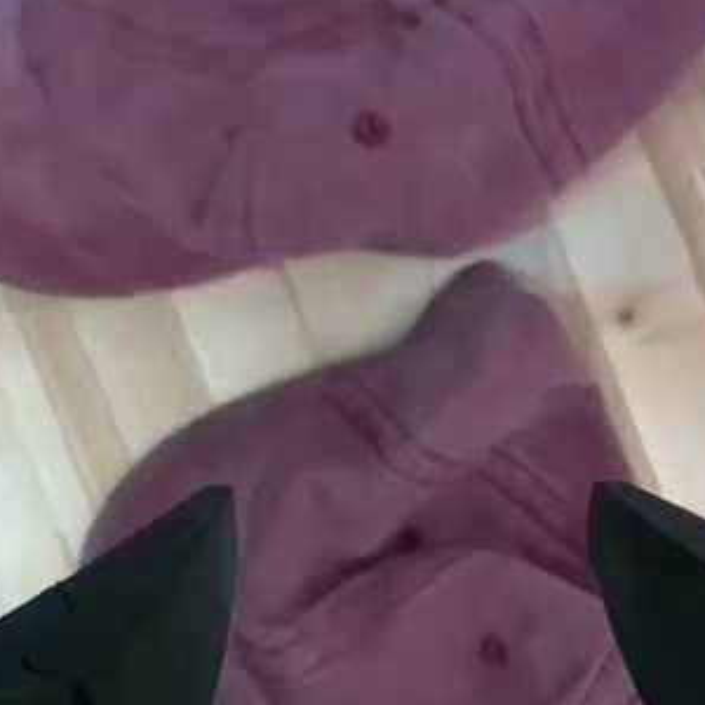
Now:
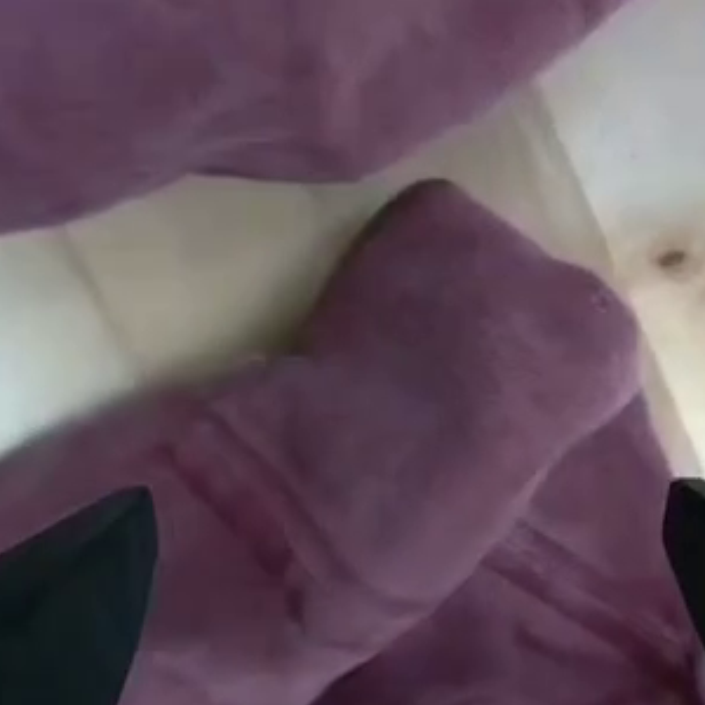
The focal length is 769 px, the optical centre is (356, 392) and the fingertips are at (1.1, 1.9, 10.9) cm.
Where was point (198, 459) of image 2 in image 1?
[341, 396]
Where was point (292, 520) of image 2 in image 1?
[384, 418]
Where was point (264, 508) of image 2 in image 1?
[374, 414]
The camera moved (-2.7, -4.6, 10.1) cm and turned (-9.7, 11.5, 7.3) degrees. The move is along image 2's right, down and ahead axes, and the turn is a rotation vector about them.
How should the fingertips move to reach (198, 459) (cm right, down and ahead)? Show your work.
In image 1: (341, 396)
Lens distortion: small
With the camera's turn undone = (341, 396) rotated by (9.7, -11.5, -7.3) degrees = (175, 275)
Parallax in y = 275 - 459 = -184 px
Pixels from centre = 275 - 392 = -117 px
Depth = (focal length * move down - pixels from centre * move ahead) / parallax = (769 * (-4.6) - (-117) * 10.1) / (-184) = (-3537.4 - (-1181.7)) / (-184) = -2355.7 / (-184) = 12.8 cm
Right of the camera = (x - centre x) * depth / focal length = (198 - 356) * 12.8 / 769 = -2.6 cm
Down from the camera = (y - centre y) * depth / focal length = (459 - 392) * 12.8 / 769 = 1.1 cm
Offset = (right, down, depth) - fingertips = (-2.6, 1.1, 12.8) - (1.1, 1.9, 10.9) = (-3.7, -0.8, 1.9) cm
Would the fingertips close on that exact spot? no
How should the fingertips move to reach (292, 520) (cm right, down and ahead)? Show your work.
In image 1: (384, 418)
Lens distortion: small
With the camera's turn undone = (384, 418) rotated by (9.7, -11.5, -7.3) degrees = (223, 293)
Parallax in y = 293 - 520 = -227 px
Pixels from centre = 293 - 392 = -99 px
Depth = (focal length * move down - pixels from centre * move ahead) / parallax = (769 * (-4.6) - (-99) * 10.1) / (-227) = (-3537.4 - (-999.9)) / (-227) = -2537.5 / (-227) = 11.2 cm
Right of the camera = (x - centre x) * depth / focal length = (292 - 356) * 11.2 / 769 = -0.9 cm
Down from the camera = (y - centre y) * depth / focal length = (520 - 392) * 11.2 / 769 = 1.9 cm
Offset = (right, down, depth) - fingertips = (-0.9, 1.9, 11.2) - (1.1, 1.9, 10.9) = (-2.0, 0.0, 0.3) cm
Would the fingertips close on that exact spot? yes
